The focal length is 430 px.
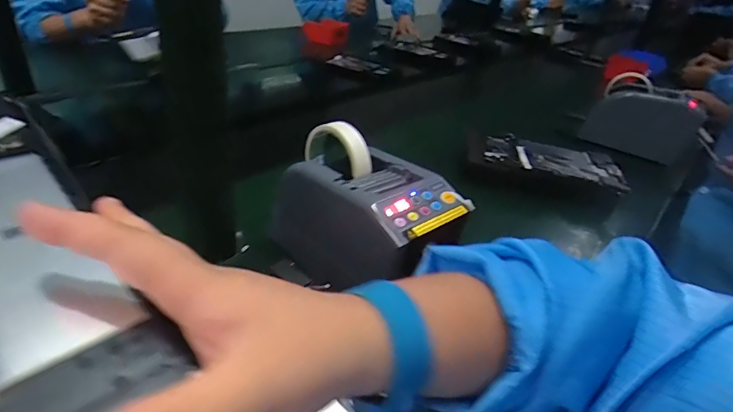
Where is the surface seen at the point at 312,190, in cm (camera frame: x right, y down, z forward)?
(-5.5, -1.6, 44.2)

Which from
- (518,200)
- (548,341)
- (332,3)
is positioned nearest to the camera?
(548,341)

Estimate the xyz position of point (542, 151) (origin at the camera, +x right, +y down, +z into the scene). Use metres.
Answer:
(0.334, -0.103, 0.824)

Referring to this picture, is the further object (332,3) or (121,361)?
(332,3)

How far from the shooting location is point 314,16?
2.113 m

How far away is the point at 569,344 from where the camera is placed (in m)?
0.209

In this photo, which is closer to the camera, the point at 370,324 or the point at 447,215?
the point at 370,324

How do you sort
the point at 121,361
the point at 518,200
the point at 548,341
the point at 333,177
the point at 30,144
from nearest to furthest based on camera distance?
the point at 121,361 → the point at 548,341 → the point at 30,144 → the point at 333,177 → the point at 518,200

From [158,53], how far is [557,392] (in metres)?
1.384

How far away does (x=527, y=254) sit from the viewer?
0.787 ft

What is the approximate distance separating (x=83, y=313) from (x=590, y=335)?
0.737 ft

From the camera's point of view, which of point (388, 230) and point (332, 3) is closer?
point (388, 230)

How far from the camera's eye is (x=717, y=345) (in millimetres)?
208

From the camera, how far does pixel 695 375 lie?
0.206 metres

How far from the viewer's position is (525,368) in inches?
7.83

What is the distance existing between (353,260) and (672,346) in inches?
10.56

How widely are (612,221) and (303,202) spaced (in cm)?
56.0

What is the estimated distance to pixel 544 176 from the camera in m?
0.725

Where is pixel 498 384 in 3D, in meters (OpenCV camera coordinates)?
(0.062, 0.084, 0.205)

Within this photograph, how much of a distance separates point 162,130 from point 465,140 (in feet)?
3.333

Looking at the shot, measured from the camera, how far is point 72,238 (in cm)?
15.7

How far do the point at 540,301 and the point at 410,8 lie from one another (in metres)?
2.207

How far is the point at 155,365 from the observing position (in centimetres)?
15.6
